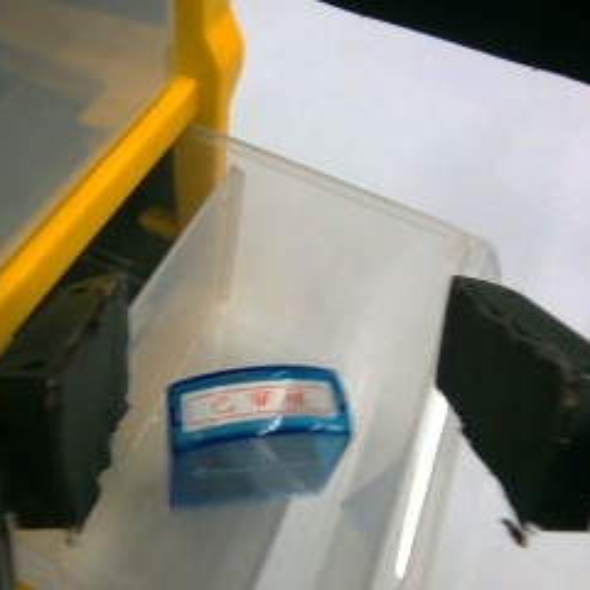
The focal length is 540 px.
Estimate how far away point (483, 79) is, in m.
0.357
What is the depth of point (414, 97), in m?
0.342
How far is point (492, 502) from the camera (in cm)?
20.4
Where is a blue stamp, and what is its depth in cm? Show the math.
Pixel: (261, 431)
Opposite edges: (168, 441), (349, 423)
Size in the image = sqrt((349 - 168)^2 + (441 - 423)^2) = 182 px
Physical size ≈ 4.6 cm
Depth = focal length * physical size / size in the image = 540 * 4.6 / 182 = 13.6 cm
